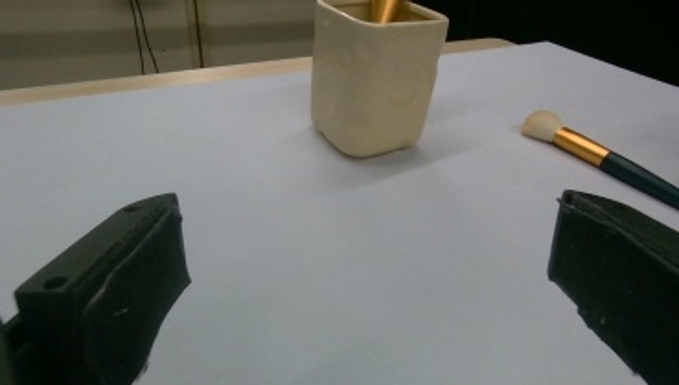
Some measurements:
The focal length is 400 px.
Q: Find the real distance, not the image one, between the spot at (508, 212) and the cream square cup at (378, 74). In cm, please.
A: Straight line: 13.6 cm.
Q: Estimate the camera's range to the spot at (429, 177). In cm, please.
A: Looks like 31.7 cm.
Q: What's the distance to the spot at (613, 258) from the camera position? In cm, please.
A: 7.6 cm, roughly.
Q: How much distance separates the camera from the cream square cup at (378, 74)? In cm, please.
A: 27.8 cm or so.
Q: Depth check: is the spot at (508, 212) in front of the spot at (552, 295) from the camera's point of view?
A: no
Q: What's the distance from my viewpoint to the spot at (172, 163)? In cm, please.
A: I'd estimate 30.1 cm.
Q: How much further from the camera does the spot at (304, 8) appear to be than the spot at (530, 67)? In cm, please.
A: Just about 102.1 cm.
Q: how far apart the spot at (613, 258) and the spot at (304, 8)
In cm, please.
A: Estimated: 169.6 cm.
